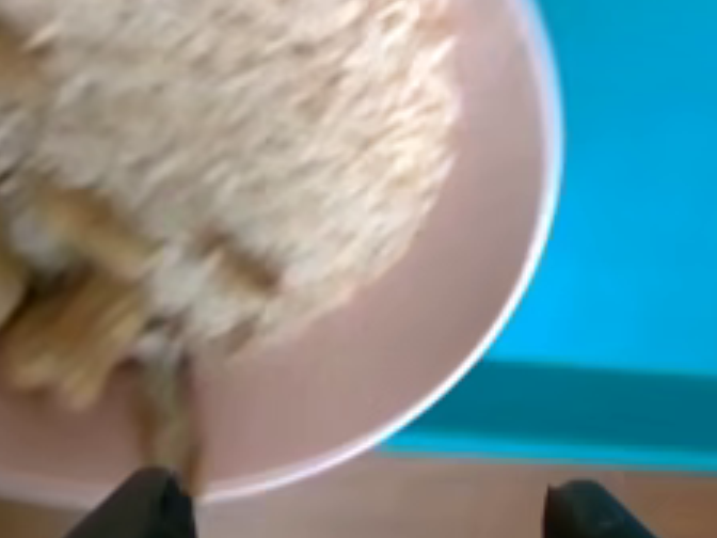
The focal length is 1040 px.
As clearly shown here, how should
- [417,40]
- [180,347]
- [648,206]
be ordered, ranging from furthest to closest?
1. [648,206]
2. [180,347]
3. [417,40]

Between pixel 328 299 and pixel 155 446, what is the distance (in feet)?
0.121

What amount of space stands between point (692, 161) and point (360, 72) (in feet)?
0.251

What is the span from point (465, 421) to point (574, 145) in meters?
0.062

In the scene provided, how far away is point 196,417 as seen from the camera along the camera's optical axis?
0.178 meters

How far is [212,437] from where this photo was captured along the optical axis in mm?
176

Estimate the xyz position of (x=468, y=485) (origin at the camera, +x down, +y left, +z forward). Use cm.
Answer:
(5.0, -2.6, 25.1)

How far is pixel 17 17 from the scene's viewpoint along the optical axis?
155 mm

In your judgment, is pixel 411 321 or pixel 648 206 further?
pixel 648 206

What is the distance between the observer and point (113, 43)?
154 millimetres

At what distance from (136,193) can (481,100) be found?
0.179 ft

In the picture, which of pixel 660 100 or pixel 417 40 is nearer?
pixel 417 40

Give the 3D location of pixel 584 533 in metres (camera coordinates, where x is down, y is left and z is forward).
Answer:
(0.021, -0.018, 0.085)

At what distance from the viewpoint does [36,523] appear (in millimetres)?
246

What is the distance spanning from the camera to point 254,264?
16.9 centimetres

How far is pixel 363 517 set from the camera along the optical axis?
25.4 cm

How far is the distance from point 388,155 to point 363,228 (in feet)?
0.044

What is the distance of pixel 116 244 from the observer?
163 millimetres

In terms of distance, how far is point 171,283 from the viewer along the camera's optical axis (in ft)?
0.552

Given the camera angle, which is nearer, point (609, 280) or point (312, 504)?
point (609, 280)

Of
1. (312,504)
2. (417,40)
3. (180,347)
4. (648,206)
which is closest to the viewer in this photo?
(417,40)

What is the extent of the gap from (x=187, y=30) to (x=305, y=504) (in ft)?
0.440

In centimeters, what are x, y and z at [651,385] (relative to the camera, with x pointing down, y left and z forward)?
(2.5, -6.4, 22.9)
